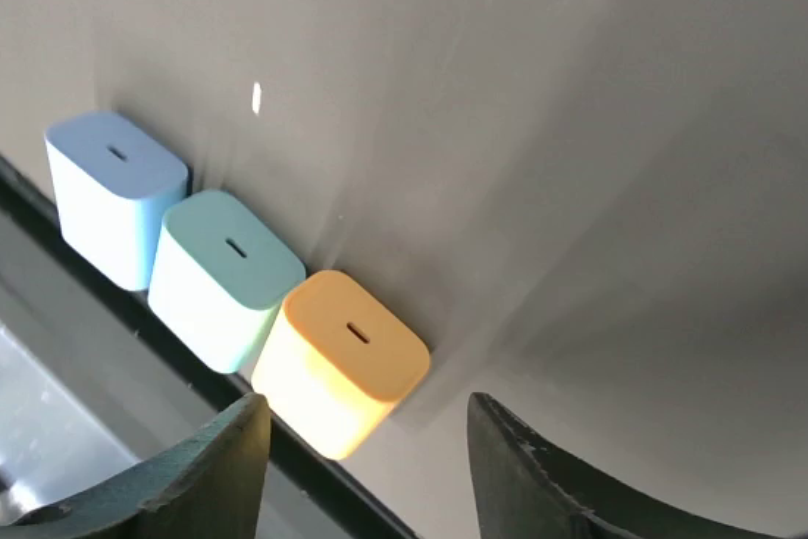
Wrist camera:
Input: If the column index for the orange charger near (345, 351) were accidentally copied from the blue charger near (119, 190), would it be too small or too large, with columns numbered left to right?
Output: too small
Input: Suppose a tracker confused the two and placed the blue charger near (119, 190) at the orange charger near (345, 351)'s location. In the image, is its error toward the right or left?
Output: right
Input: If air were blown at the teal charger near (224, 272) from the photo's middle outward, which way would the teal charger near (224, 272) be pushed, right or left?
Output: left
Input: Which side edge of the frame is the teal charger near (224, 272) closest to: left or right?
Output: left
